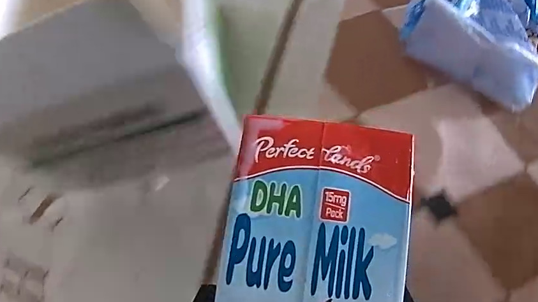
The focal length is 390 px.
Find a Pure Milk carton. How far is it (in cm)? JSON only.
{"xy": [314, 256], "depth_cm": 9.7}
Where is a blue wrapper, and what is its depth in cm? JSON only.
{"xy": [473, 17], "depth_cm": 16.1}
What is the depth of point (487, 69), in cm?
16.7
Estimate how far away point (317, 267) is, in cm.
9.6
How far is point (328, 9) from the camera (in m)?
0.18
